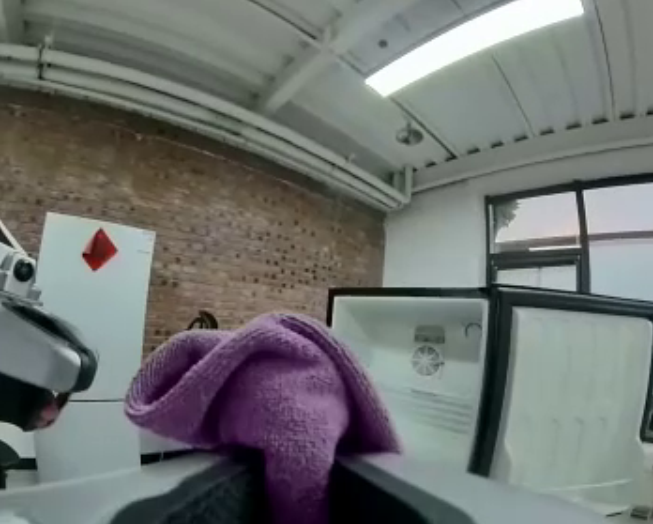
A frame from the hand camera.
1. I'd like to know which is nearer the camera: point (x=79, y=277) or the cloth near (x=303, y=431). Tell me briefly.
Pretty sure it's the cloth near (x=303, y=431).
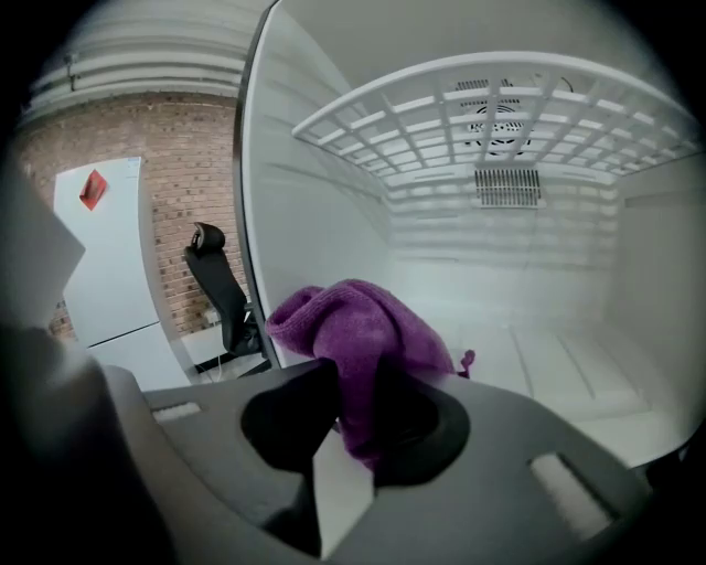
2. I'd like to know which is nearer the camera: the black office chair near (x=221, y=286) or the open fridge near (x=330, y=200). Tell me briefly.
Pretty sure it's the open fridge.
